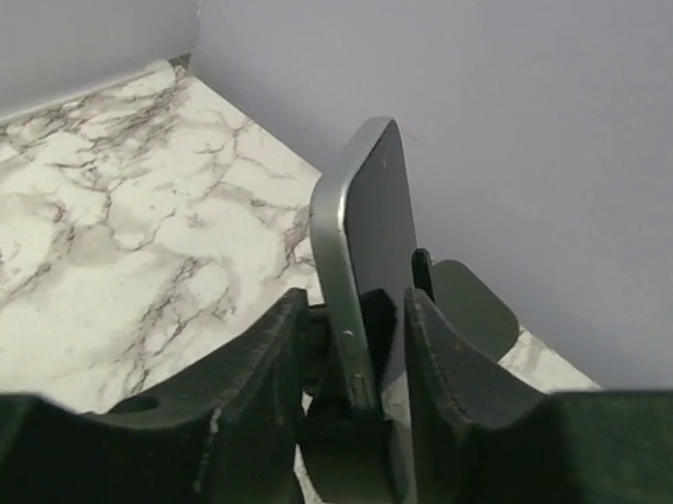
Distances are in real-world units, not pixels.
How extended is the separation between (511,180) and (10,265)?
0.390m

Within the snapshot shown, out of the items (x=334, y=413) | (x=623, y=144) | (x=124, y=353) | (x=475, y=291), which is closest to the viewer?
(x=334, y=413)

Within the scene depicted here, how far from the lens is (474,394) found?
0.254ft

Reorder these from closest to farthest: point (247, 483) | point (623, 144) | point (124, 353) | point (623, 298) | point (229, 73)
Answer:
1. point (247, 483)
2. point (124, 353)
3. point (623, 144)
4. point (623, 298)
5. point (229, 73)

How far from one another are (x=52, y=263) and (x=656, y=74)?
44.5cm

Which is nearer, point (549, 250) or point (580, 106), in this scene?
point (580, 106)

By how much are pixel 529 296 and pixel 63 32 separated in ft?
1.553

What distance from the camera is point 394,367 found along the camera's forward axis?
0.430ft

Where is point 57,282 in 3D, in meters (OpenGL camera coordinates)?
(-0.184, -0.020, -0.378)

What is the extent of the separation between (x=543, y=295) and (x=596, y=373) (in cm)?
9.2

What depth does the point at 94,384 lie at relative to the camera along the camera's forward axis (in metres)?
0.345

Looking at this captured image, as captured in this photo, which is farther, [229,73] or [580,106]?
[229,73]

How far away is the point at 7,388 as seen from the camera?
32.7 centimetres

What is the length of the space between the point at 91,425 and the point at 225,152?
0.492 meters

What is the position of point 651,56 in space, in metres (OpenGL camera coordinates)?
(0.226, 0.140, -0.368)

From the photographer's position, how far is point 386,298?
0.435ft

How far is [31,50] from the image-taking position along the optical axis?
44.3 cm

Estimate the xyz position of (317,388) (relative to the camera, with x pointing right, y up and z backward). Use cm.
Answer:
(-0.4, -3.2, -12.9)

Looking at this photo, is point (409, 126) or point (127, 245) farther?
point (409, 126)

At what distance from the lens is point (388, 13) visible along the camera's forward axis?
0.460m

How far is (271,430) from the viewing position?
9.0 centimetres

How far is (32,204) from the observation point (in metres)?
0.409

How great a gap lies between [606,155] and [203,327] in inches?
13.28
